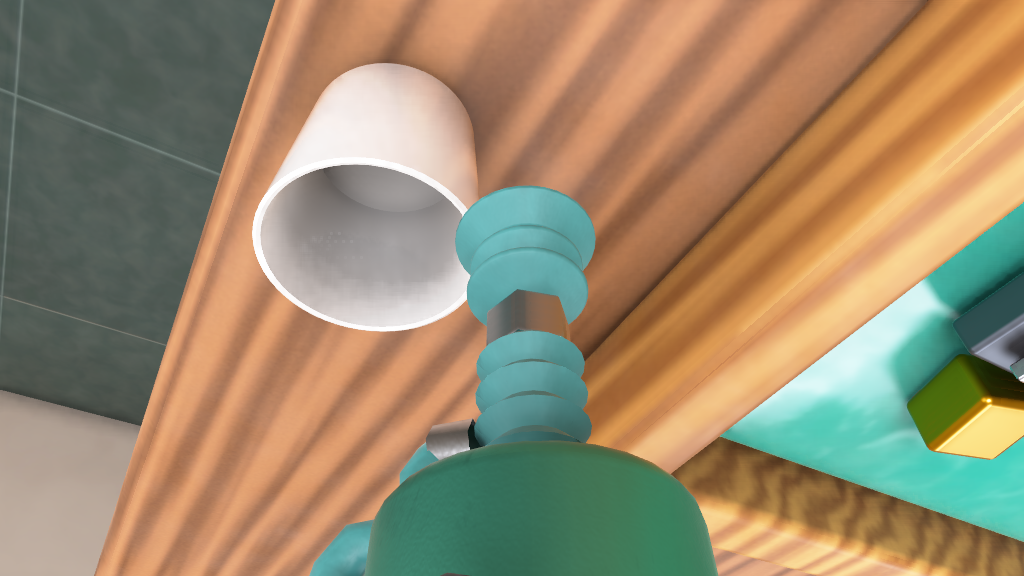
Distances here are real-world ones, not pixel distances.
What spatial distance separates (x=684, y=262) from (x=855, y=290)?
63mm

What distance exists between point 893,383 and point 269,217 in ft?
0.723

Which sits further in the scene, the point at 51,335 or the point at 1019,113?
the point at 51,335

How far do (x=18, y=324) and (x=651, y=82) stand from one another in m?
1.469

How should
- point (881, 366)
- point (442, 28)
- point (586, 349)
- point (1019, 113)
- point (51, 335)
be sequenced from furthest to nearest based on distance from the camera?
point (51, 335) → point (586, 349) → point (881, 366) → point (442, 28) → point (1019, 113)

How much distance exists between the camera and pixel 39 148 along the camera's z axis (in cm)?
104.2

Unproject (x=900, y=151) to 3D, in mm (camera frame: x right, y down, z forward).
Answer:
(96, -34, 172)

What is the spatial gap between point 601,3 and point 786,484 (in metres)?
0.216

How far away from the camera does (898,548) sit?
1.008 feet

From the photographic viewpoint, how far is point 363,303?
194mm

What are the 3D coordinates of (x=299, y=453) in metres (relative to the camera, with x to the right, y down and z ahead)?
(-0.100, 0.078, 0.330)

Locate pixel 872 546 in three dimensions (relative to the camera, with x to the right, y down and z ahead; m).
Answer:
(0.155, 0.111, 0.299)

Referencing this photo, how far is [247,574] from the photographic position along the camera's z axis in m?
0.418

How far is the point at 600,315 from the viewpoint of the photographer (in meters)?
0.267

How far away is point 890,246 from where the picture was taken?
0.577 feet

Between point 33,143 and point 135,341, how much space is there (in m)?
0.439

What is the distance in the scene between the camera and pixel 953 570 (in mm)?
318

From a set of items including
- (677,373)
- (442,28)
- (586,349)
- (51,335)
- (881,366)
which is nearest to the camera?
(442,28)

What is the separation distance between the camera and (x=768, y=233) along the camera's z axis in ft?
0.675

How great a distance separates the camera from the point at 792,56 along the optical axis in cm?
19.6

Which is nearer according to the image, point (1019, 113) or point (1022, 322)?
point (1019, 113)

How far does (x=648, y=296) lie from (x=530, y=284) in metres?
0.152

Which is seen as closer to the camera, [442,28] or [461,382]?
[442,28]
